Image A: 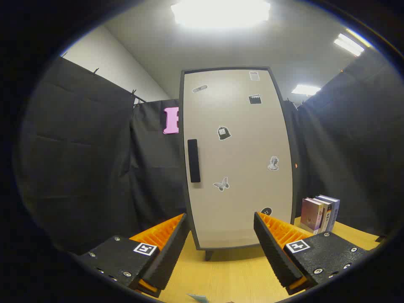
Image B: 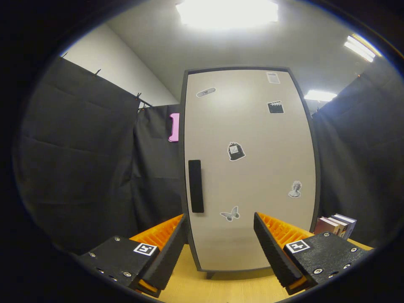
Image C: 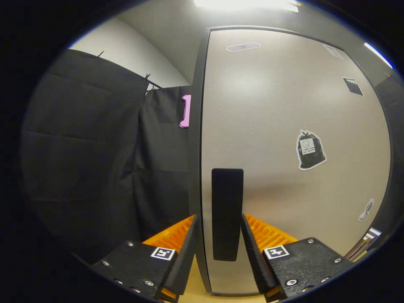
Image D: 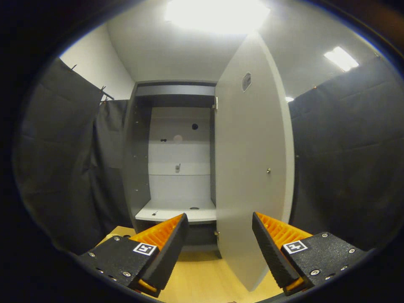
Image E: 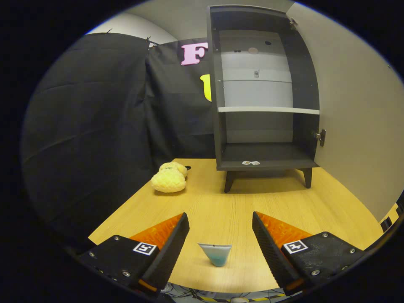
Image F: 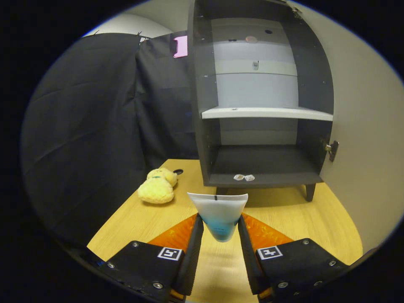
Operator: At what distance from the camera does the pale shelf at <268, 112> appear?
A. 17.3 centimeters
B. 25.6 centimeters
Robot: B. 25.6 centimeters
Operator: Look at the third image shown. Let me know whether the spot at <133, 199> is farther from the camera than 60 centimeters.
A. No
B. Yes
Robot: B. Yes
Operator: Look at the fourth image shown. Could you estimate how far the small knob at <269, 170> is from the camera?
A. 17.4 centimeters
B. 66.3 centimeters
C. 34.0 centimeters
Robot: A. 17.4 centimeters
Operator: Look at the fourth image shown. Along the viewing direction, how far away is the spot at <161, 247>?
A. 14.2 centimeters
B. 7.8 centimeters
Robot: B. 7.8 centimeters
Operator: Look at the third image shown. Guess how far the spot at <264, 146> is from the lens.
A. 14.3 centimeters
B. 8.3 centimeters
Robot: A. 14.3 centimeters
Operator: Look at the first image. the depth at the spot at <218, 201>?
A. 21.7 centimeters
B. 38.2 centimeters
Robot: B. 38.2 centimeters
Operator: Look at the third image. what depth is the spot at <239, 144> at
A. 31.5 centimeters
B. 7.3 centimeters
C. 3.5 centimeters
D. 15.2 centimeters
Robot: D. 15.2 centimeters
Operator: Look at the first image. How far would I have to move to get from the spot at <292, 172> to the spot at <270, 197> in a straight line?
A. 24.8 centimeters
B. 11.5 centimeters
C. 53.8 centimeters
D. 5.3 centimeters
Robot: B. 11.5 centimeters
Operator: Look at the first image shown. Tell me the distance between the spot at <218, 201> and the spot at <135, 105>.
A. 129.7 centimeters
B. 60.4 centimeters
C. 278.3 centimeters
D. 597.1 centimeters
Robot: A. 129.7 centimeters
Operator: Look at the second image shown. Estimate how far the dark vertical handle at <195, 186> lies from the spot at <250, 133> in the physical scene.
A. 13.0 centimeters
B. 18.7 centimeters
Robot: B. 18.7 centimeters
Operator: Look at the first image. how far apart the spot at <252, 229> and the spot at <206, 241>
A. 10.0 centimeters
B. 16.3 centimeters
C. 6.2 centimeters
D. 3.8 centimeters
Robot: B. 16.3 centimeters
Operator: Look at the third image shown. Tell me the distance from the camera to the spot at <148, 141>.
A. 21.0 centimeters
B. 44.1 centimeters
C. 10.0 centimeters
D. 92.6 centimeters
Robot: D. 92.6 centimeters
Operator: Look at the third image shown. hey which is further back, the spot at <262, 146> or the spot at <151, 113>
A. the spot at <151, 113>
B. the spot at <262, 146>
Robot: A. the spot at <151, 113>
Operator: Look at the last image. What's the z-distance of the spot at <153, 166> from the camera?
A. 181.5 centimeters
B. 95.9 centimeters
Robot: B. 95.9 centimeters
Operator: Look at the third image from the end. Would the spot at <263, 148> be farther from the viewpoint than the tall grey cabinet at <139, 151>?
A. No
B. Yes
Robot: A. No
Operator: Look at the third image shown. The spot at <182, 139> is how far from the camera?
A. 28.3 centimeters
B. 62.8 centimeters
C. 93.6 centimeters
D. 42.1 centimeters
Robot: C. 93.6 centimeters
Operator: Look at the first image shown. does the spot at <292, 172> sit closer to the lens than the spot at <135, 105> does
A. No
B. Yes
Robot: B. Yes
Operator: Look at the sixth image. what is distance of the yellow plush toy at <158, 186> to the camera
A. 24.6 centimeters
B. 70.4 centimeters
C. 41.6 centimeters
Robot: C. 41.6 centimeters
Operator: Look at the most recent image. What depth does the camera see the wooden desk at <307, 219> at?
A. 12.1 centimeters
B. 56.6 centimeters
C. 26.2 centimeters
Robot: C. 26.2 centimeters
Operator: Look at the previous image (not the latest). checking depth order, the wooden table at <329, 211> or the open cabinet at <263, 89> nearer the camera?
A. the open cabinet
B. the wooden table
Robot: B. the wooden table
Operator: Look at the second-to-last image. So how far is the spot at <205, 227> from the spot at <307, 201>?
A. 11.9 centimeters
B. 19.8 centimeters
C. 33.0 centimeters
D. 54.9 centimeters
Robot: C. 33.0 centimeters
